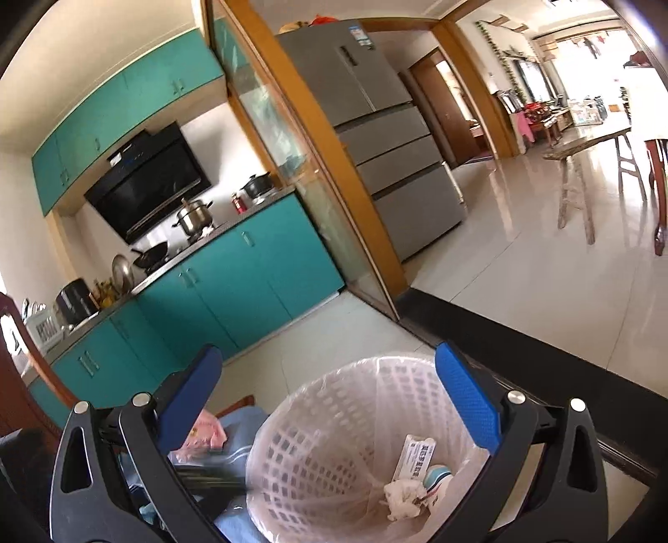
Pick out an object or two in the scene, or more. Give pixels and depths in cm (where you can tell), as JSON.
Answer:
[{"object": "white printed carton", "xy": [418, 455], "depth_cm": 29.0}, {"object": "crumpled white tissue", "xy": [399, 497]}, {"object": "small teal-and-white pack", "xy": [436, 478], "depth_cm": 24.3}]

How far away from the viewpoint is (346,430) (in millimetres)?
350

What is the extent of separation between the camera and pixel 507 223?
140.6 cm

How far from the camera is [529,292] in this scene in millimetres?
844

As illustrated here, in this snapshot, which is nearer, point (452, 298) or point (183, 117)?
point (452, 298)

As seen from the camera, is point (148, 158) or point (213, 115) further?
point (213, 115)

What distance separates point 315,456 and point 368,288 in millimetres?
1077

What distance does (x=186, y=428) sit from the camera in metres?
0.069

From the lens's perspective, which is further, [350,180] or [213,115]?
[213,115]

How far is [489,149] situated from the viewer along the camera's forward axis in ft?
9.986

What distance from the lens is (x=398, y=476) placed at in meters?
0.285

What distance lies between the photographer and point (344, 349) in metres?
1.213

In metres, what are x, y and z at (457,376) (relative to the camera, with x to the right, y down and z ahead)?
(0.049, 0.041, 0.086)

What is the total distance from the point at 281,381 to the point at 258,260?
73.3 cm

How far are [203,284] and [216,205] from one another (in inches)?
28.39

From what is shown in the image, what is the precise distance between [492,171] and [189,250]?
10.894ft

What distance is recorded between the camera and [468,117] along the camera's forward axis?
3.300 metres

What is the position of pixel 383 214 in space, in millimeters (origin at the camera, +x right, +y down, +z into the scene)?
(325, -348, 1541)
